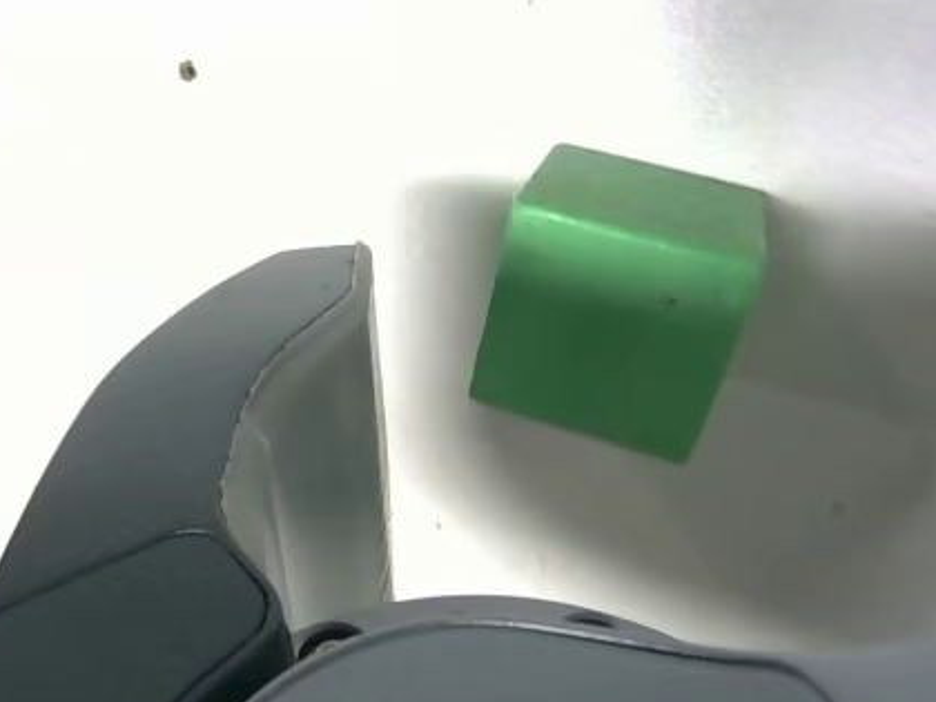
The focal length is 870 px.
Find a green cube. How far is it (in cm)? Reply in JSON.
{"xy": [634, 261], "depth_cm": 13.8}
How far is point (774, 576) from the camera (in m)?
0.198
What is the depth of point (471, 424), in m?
0.211
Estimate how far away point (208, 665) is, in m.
0.064
